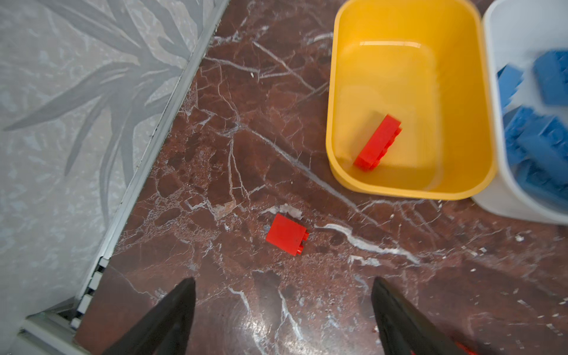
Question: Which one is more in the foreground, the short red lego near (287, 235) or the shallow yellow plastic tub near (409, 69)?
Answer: The short red lego

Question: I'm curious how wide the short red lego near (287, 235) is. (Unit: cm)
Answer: 3.8 centimeters

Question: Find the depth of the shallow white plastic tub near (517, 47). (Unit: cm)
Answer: 27.2 centimeters

